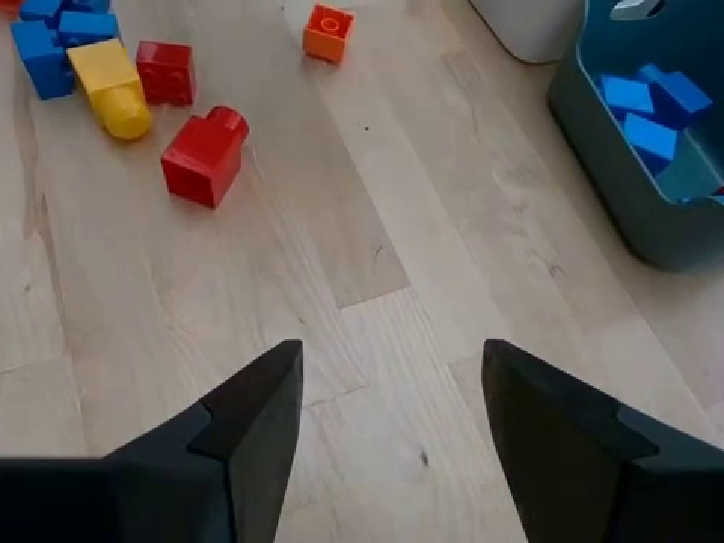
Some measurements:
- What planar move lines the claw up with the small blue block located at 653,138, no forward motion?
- right by 20.4 centimetres, up by 2.7 centimetres
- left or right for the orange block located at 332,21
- left
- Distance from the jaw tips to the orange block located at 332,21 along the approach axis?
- 30.4 centimetres
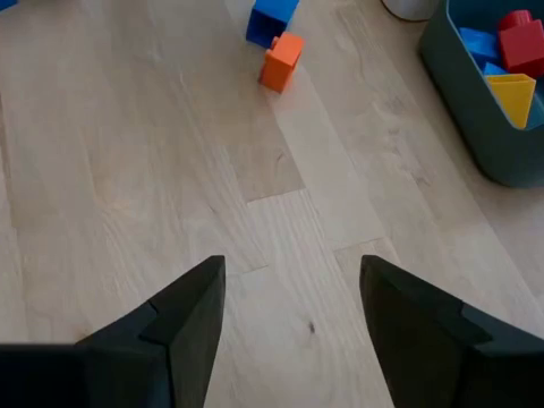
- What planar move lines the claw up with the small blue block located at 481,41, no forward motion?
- right by 19.3 centimetres, up by 8.1 centimetres
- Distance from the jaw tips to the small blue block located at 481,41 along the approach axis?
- 27.0 centimetres
